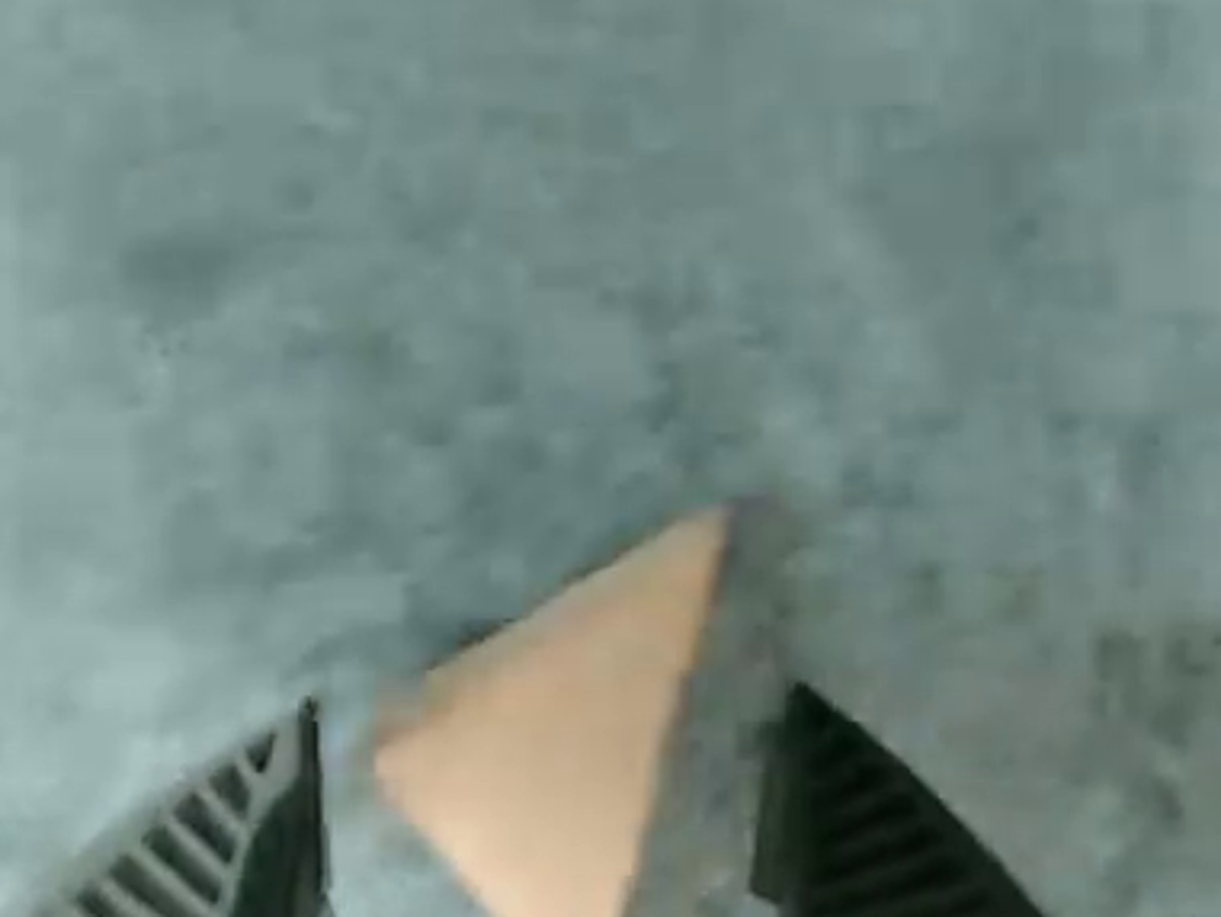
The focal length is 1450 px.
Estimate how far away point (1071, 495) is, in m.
0.119
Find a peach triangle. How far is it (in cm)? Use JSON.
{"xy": [559, 764], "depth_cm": 12.3}
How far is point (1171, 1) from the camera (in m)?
0.106
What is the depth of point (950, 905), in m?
0.098
